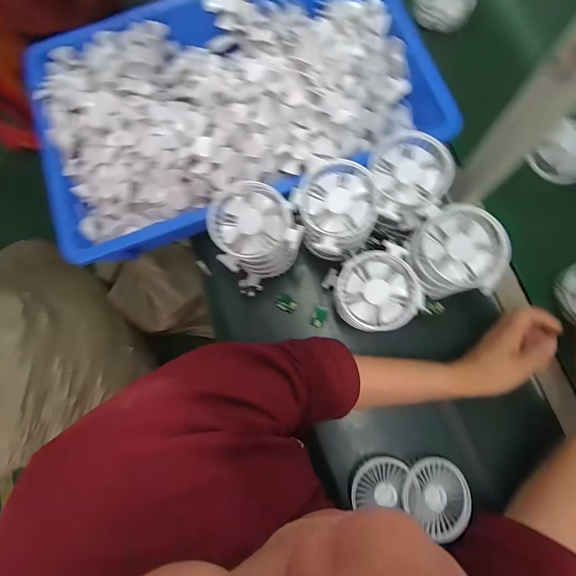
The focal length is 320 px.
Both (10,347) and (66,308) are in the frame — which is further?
(66,308)

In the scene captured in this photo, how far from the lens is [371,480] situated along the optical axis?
1.354 feet

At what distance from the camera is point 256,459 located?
21.1cm

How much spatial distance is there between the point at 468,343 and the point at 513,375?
0.061 m

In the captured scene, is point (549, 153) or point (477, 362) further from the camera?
point (549, 153)

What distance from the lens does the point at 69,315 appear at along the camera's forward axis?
2.866 ft

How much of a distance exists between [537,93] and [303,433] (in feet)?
1.345

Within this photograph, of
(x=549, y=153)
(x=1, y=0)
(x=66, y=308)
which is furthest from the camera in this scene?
(x=66, y=308)

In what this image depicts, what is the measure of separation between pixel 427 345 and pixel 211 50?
576 mm

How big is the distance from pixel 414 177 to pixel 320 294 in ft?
0.666

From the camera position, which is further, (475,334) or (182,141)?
(182,141)

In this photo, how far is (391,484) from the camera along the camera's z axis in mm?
419

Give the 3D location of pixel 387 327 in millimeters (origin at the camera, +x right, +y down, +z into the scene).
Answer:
(118, 46, 379)

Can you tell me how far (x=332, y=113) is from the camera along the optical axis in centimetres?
41.9

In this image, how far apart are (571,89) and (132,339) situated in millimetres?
1105

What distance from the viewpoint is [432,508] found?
39.7cm

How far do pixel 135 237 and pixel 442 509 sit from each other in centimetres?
53.3

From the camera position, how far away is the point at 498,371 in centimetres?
37.8

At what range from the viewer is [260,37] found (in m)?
0.525

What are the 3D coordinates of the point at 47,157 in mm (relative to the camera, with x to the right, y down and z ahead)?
(-345, -188, 460)

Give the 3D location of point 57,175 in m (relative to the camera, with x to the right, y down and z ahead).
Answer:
(-0.330, -0.161, 0.458)

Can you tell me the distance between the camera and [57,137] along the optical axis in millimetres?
453

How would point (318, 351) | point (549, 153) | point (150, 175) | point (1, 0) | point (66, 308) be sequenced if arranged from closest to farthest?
1. point (318, 351)
2. point (150, 175)
3. point (549, 153)
4. point (1, 0)
5. point (66, 308)
